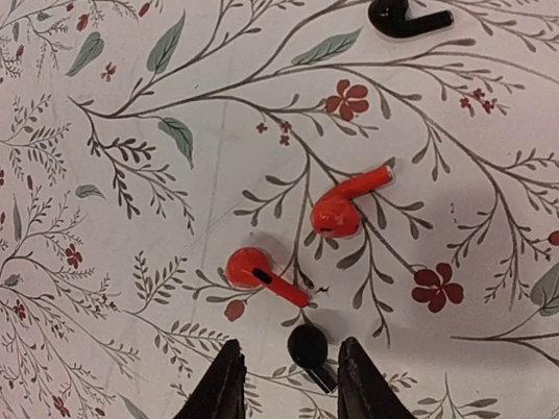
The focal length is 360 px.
Q: Using the usual image convention with the origin at the top-left corner, which has a smaller row index: the black stemmed earbud at [389, 8] or the red earbud at [336, 217]?
(a) the red earbud
(b) the black stemmed earbud
A: (b)
Q: Assuming grippers parked at each side edge of the image and the closer one picks things up, will the left gripper pick up the black stemmed earbud at [389, 8]?
(a) yes
(b) no
A: (b)
